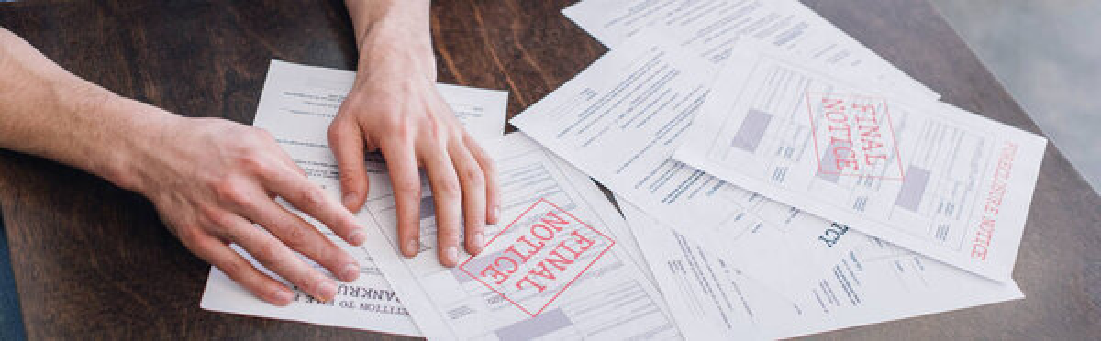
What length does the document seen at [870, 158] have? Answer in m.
0.285 m

